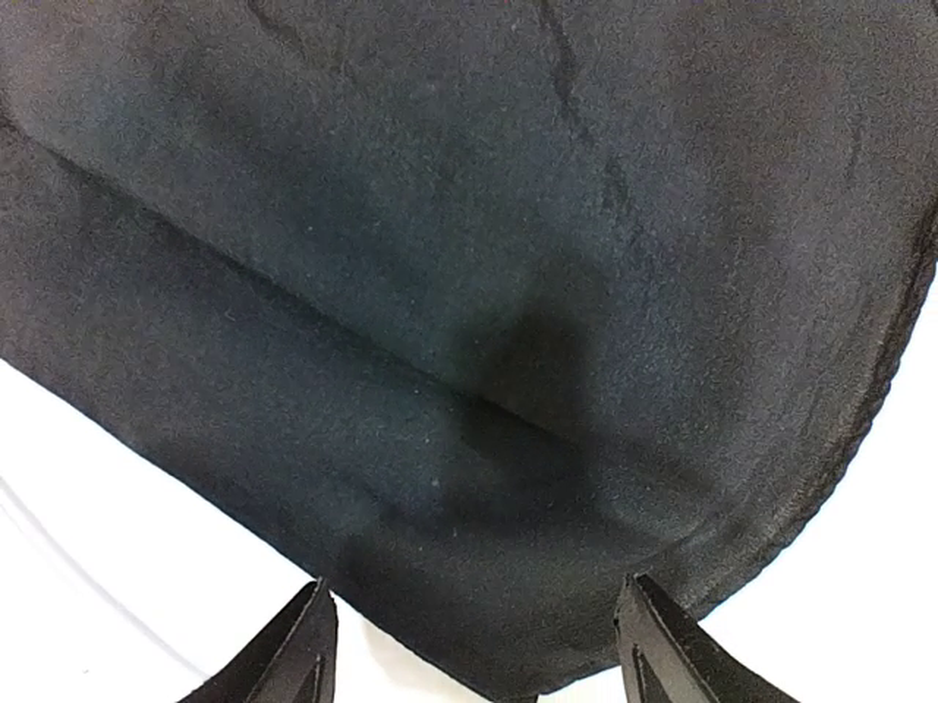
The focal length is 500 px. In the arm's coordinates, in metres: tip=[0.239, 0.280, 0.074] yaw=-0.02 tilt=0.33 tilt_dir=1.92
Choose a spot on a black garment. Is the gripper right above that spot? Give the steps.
Black garment: pixel (513, 303)
Where the gripper would land: (496, 502)
Gap right in the picture ≈ 0.006 m
Gap up in the picture ≈ 0.059 m
Picture right, in the arm's axes = (cos(yaw), sin(yaw)) = (cos(-0.02), sin(-0.02)) = (1.000, -0.020)
Picture up, in the arm's axes = (-sin(yaw), cos(yaw)) = (0.020, 1.000)
Move = gap right × picture right + gap up × picture up = 0.006 × (1.000, -0.020) + 0.059 × (0.020, 1.000) = (0.007, 0.059) m
Goal = tip + move = (0.239, 0.280) + (0.007, 0.059) = (0.246, 0.339) m
Length of the move = √(0.007² + 0.059²) = 0.059 m
Lined up (within 0.02 m)? 0.059 ≥ 0.02, so no
